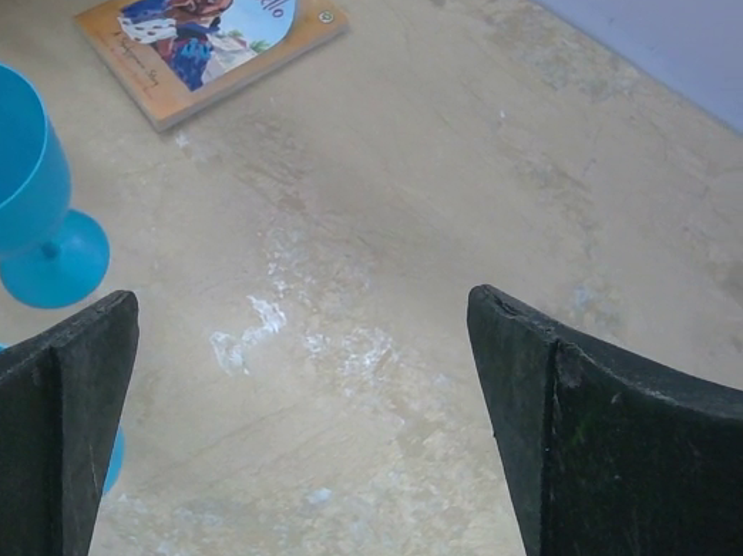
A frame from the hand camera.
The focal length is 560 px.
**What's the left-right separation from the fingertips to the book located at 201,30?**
The TCP must translate sideways to align with the book located at 201,30, by 0.083 metres left.

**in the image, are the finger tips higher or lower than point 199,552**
The finger tips are higher in the image.

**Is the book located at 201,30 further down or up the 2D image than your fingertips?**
The book located at 201,30 is further up in the 2D image.

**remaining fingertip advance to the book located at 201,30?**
Along the tool axis, the book located at 201,30 sits beyond the tool tip by 0.350 metres.

